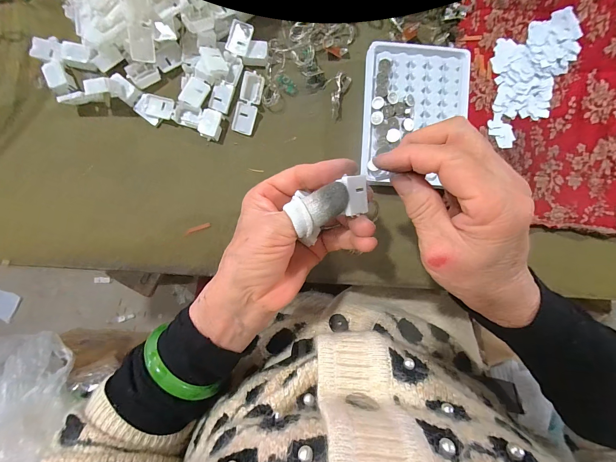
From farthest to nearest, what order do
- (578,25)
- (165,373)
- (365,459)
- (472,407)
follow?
1. (578,25)
2. (165,373)
3. (472,407)
4. (365,459)

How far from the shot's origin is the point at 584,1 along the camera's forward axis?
0.859 feet

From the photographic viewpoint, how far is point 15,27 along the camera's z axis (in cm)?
28.9

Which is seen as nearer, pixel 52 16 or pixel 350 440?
pixel 350 440

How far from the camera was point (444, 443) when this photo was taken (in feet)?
0.484

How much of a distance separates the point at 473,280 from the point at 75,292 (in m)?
1.205

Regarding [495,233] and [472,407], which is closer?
[495,233]

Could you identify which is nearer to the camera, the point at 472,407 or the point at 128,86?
the point at 472,407

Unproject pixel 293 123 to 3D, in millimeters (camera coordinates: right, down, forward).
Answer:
(-14, -108, 288)

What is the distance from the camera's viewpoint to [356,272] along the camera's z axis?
0.943 feet

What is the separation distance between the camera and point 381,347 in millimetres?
207

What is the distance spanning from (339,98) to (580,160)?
243 millimetres

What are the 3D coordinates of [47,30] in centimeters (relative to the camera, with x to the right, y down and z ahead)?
(-26.8, -20.6, 29.5)

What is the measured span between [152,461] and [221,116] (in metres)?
0.298

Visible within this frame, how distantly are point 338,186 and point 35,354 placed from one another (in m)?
0.783

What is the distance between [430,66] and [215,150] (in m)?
0.221

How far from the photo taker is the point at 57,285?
0.980 meters

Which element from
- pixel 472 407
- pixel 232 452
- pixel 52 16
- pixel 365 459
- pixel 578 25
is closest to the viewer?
pixel 365 459

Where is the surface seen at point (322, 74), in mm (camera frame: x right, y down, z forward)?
(15, -154, 284)

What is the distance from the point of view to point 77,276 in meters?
0.981

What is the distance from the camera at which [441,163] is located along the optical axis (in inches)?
6.08

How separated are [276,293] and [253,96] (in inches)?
7.66

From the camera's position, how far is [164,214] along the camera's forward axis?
0.923ft
